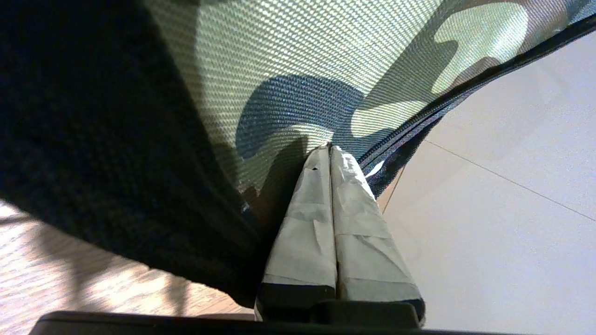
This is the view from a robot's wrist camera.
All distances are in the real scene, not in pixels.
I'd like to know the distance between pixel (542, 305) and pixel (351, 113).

About 0.740 m apart.

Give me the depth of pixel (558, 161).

It's 0.574 m away.

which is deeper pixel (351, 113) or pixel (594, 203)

That would be pixel (594, 203).

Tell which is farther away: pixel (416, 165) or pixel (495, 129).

Looks like pixel (416, 165).

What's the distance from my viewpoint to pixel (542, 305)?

Roughly 0.616 m.

